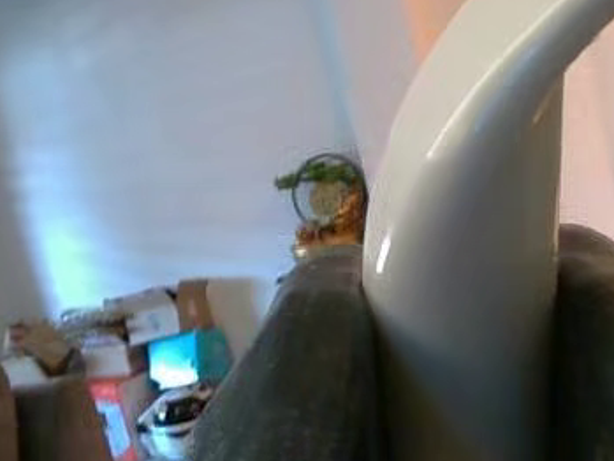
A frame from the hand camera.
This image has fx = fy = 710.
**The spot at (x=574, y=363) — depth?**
around 0.066 meters

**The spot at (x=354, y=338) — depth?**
around 0.069 meters

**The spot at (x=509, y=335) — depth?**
around 0.068 meters

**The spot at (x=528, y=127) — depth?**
around 0.062 meters

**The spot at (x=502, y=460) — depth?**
around 0.074 meters

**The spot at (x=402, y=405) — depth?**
around 0.072 meters

